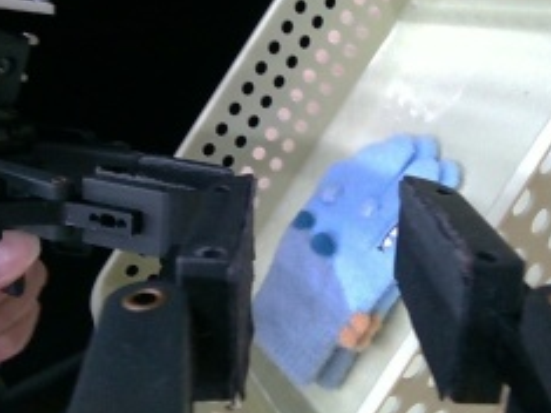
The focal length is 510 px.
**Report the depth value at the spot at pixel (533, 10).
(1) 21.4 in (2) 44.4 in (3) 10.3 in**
3

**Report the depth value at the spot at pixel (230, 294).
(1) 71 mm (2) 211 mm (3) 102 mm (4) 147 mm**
1

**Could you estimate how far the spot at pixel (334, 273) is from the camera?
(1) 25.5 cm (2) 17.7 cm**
1

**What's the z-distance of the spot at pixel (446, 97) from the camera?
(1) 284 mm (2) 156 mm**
1

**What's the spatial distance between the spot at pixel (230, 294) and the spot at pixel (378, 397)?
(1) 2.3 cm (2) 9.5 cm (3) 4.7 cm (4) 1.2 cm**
2

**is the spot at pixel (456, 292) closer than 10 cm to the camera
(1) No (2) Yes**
2

